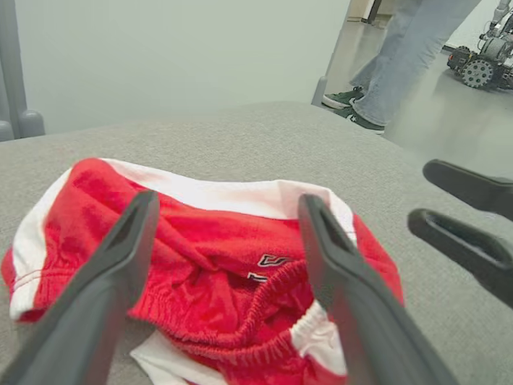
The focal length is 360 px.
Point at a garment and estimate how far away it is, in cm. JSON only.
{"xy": [218, 284], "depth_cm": 18.7}
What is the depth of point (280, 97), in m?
1.097
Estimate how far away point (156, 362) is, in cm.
17.7
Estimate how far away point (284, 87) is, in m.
1.078
